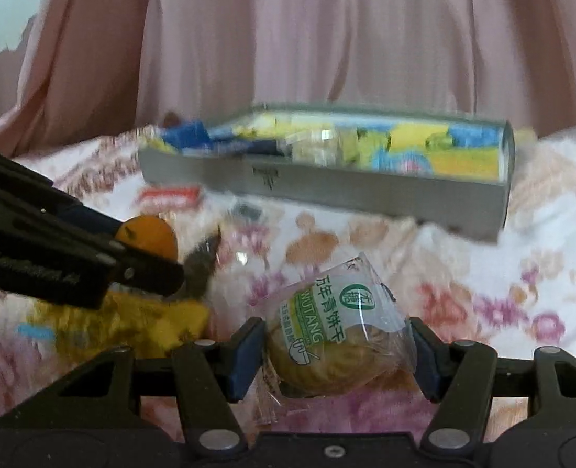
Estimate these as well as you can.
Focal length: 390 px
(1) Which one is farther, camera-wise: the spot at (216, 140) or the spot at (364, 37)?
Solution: I think the spot at (364, 37).
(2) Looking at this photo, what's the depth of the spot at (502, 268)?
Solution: Roughly 23.6 cm.
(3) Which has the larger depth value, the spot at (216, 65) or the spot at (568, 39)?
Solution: The spot at (216, 65) is the more distant one.
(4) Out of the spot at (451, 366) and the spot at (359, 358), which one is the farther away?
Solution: I think the spot at (359, 358).
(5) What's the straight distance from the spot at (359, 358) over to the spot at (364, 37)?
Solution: I get 55.9 cm.
